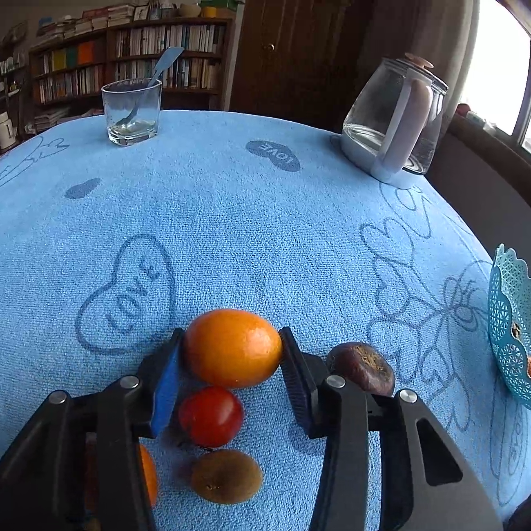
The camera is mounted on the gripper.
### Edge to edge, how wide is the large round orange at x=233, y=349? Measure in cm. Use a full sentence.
The large round orange at x=233, y=349 is roughly 4.1 cm across.

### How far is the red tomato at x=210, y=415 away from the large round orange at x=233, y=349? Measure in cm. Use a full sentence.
The Euclidean distance from the red tomato at x=210, y=415 to the large round orange at x=233, y=349 measures 2.9 cm.

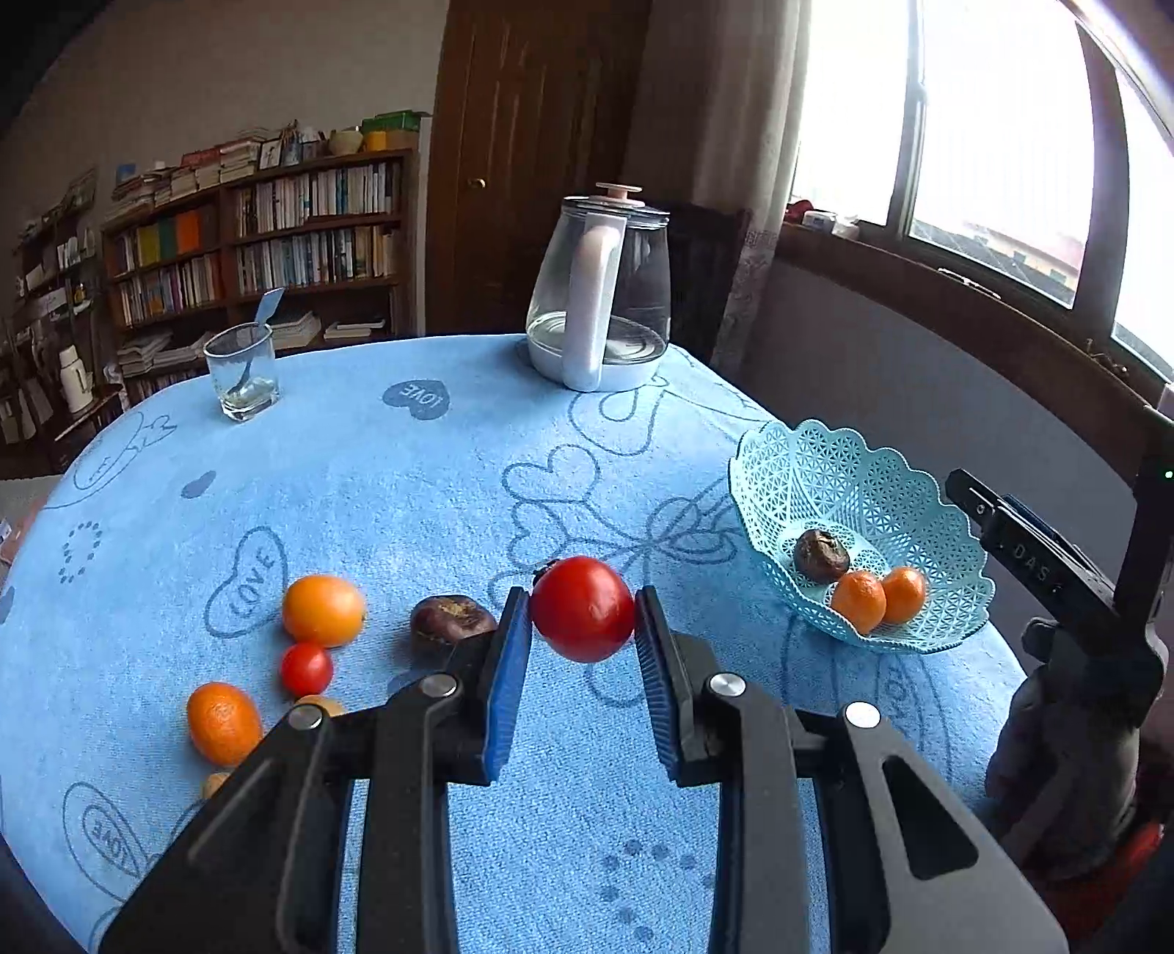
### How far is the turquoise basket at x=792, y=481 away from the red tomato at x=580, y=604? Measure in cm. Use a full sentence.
The Euclidean distance from the turquoise basket at x=792, y=481 to the red tomato at x=580, y=604 measures 28.2 cm.

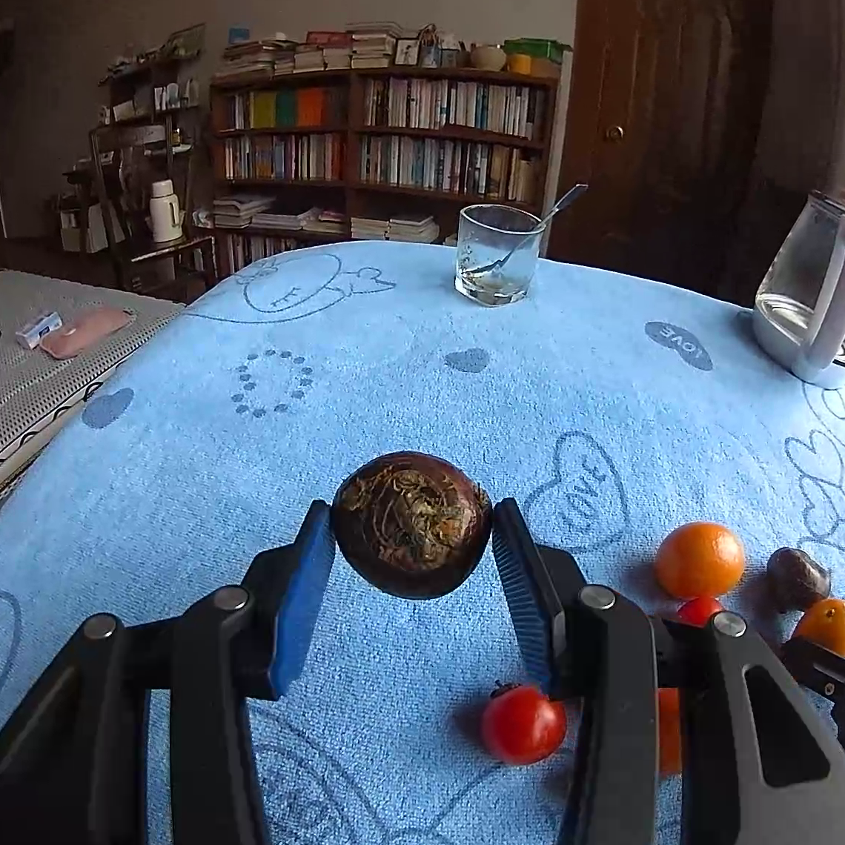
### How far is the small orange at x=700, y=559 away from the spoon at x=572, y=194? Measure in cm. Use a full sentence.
The Euclidean distance from the small orange at x=700, y=559 to the spoon at x=572, y=194 measures 28.6 cm.

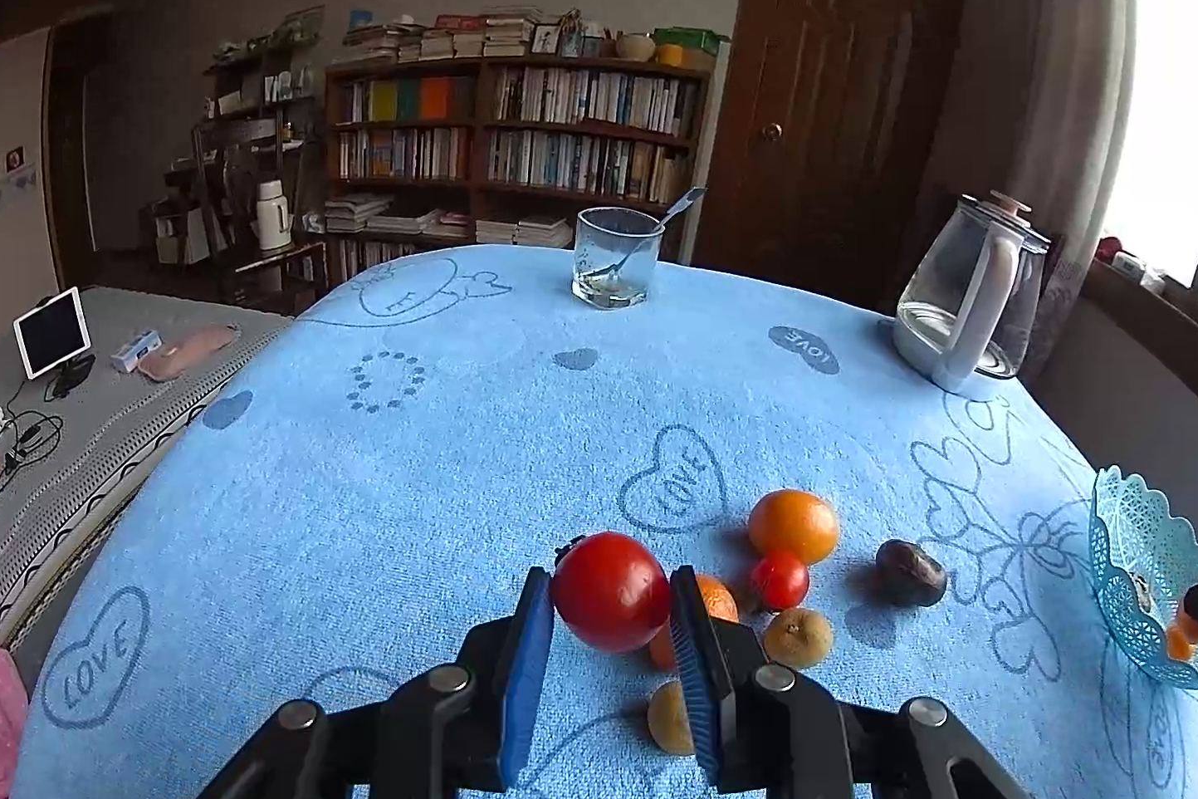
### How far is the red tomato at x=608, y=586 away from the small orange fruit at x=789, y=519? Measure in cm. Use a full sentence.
The Euclidean distance from the red tomato at x=608, y=586 to the small orange fruit at x=789, y=519 measures 13.9 cm.

